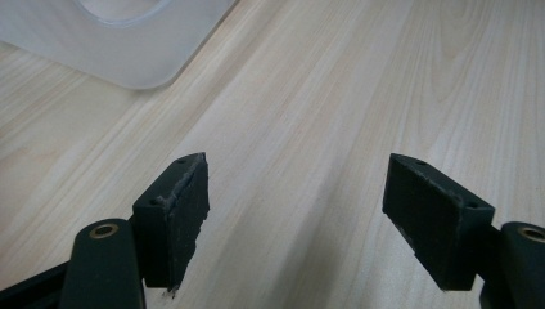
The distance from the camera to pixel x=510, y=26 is 21.1cm.
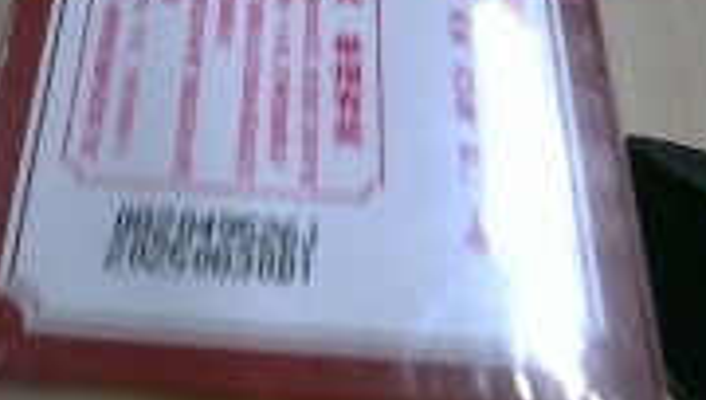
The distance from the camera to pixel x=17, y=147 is 7.7cm.
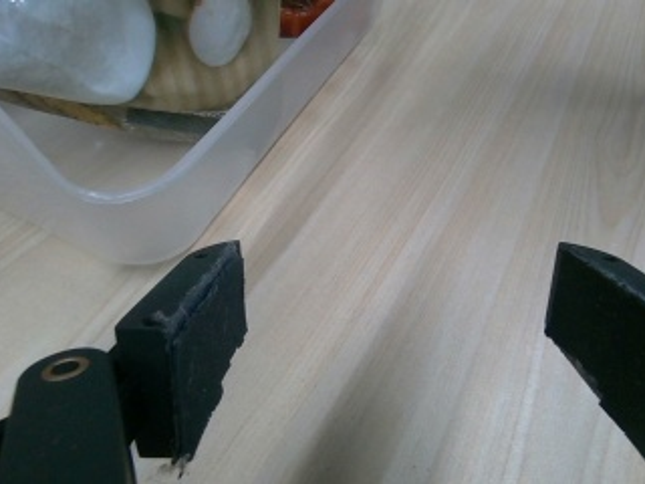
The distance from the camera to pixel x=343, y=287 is 16.8cm.
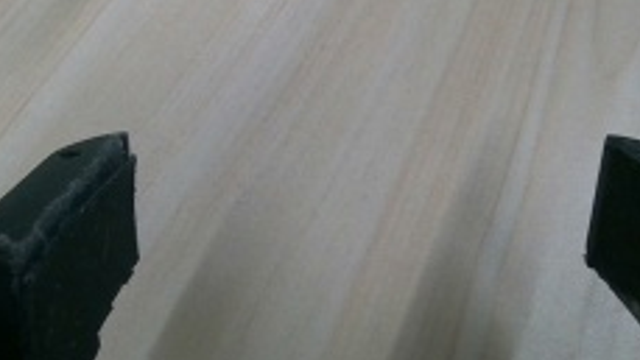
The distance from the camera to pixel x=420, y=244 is 13.1cm.
